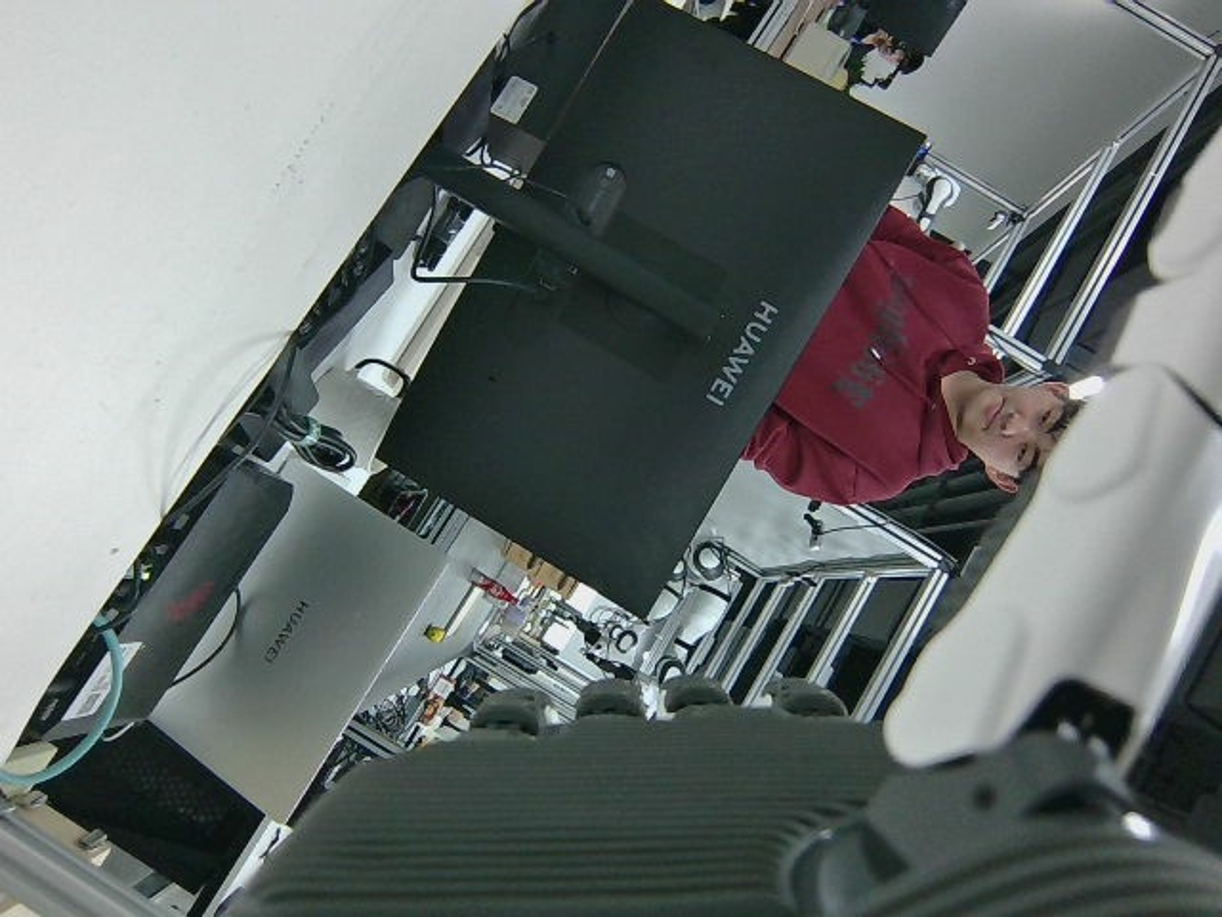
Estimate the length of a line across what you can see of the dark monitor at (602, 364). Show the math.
True size ≈ 52.4 cm
Endpoints: (504, 532), (779, 62)
Size in pixels = √((779 - 504)² + (532 - 62)²) = 545 px
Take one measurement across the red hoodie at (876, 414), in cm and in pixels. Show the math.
True size ≈ 50.9 cm
Endpoints: (827, 499), (969, 259)
Size in pixels = √((969 - 827)² + (499 - 259)²) = 279 px
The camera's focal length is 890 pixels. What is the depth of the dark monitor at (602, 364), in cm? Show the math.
Distance from the camera = focal length · true size / size in pixels = 890 · 52.4 / 545 = 85.6 cm
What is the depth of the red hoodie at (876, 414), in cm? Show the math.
Distance from the camera = focal length · true size / size in pixels = 890 · 50.9 / 279 = 162.4 cm
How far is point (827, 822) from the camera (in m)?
0.10
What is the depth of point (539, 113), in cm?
90.4
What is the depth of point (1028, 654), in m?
0.09
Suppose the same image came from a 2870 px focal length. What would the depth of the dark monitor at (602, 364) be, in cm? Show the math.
Distance from the camera = focal length · true size / size in pixels = 2870 · 52.4 / 545 = 275.9 cm
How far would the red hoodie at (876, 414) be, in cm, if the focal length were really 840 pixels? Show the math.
Distance from the camera = focal length · true size / size in pixels = 840 · 50.9 / 279 = 153.2 cm
